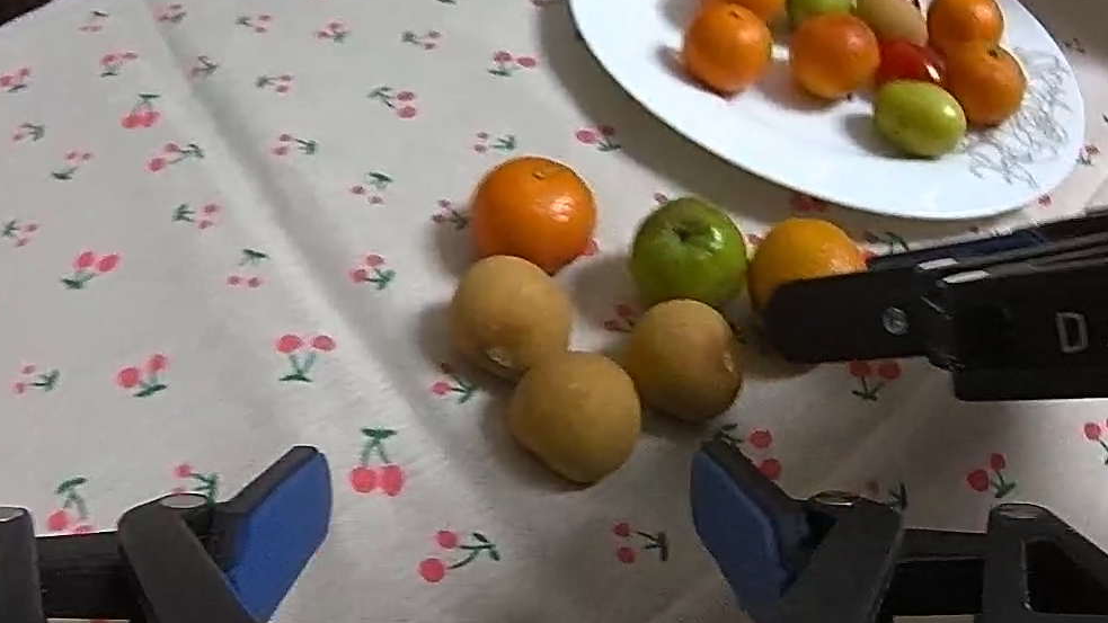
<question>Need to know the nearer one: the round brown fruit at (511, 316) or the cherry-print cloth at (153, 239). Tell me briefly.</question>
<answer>The round brown fruit.</answer>
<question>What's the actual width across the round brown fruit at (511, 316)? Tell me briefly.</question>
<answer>Somewhere near 2.9 cm.</answer>
